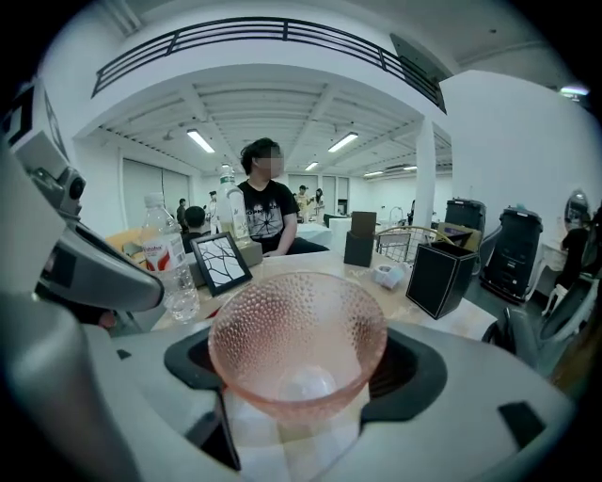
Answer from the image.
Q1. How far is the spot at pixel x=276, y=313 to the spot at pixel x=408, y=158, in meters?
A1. Looks like 5.371 m.

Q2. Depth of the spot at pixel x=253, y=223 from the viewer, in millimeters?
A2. It's 835 mm away.

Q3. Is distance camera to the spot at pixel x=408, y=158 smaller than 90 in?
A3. no

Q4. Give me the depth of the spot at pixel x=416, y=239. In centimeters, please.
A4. 187.8 cm, roughly.

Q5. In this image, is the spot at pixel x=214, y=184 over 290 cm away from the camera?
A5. yes

